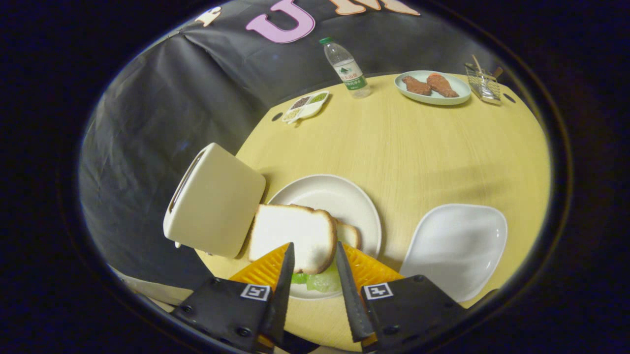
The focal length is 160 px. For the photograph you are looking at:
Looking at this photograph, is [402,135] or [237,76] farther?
[237,76]

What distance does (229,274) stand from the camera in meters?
0.270

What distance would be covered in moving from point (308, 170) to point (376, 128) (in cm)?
17.1

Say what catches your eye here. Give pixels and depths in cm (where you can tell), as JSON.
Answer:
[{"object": "round plate", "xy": [344, 197], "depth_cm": 23.6}, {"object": "toaster", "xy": [216, 201], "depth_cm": 24.4}, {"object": "white tray", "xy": [457, 246]}, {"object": "leafy greens", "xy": [320, 282], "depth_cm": 16.3}, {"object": "top bread slice", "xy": [291, 235], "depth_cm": 18.9}]

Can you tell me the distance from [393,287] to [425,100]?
375 mm

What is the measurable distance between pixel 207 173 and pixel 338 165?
23.7cm

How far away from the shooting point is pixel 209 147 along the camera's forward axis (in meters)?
0.234

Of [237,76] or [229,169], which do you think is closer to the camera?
[229,169]

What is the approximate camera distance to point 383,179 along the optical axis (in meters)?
0.234

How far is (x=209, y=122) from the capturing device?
2.206 feet

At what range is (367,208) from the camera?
204 mm

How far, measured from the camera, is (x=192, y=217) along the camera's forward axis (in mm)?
203

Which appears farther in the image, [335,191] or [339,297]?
[335,191]

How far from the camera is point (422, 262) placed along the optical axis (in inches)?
5.57

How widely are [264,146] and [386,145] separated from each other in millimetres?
379

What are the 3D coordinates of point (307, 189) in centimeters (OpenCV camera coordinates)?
(-2.1, 1.2, 27.6)

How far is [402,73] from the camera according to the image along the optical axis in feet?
0.998

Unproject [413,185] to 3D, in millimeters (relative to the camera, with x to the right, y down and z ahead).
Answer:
(134, 3, 204)
